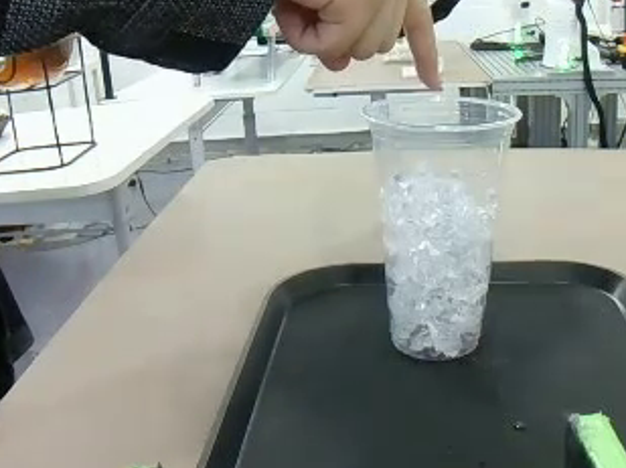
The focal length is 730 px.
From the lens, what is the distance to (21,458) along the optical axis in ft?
1.226

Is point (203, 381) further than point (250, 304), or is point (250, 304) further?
point (250, 304)

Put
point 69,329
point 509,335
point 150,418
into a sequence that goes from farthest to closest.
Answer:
1. point 69,329
2. point 509,335
3. point 150,418

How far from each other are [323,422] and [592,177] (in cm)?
49.3

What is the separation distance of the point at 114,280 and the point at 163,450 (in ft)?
0.785

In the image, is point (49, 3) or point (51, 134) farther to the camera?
point (51, 134)

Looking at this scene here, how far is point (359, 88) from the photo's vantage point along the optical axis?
2223 mm

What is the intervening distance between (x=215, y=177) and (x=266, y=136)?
3222 mm

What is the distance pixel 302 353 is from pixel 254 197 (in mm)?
315

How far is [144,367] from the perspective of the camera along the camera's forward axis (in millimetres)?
459

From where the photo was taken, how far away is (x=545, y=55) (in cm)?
230.4

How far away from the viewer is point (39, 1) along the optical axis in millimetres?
260

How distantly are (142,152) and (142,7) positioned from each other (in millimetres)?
742

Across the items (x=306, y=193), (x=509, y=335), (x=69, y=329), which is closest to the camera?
(x=509, y=335)

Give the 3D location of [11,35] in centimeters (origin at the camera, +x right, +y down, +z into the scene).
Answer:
(-12.1, -7.9, 26.9)

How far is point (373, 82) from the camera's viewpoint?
88.85 inches

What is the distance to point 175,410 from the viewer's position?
1.356 feet

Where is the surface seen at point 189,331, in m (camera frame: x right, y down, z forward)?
(-0.086, 0.067, 0.502)

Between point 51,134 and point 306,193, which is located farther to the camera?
point 51,134

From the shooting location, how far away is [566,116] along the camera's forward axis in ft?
7.851

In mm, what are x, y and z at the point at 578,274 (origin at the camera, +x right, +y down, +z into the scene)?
(195, 30, 516)

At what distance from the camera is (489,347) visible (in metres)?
0.450

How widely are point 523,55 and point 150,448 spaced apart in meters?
2.407
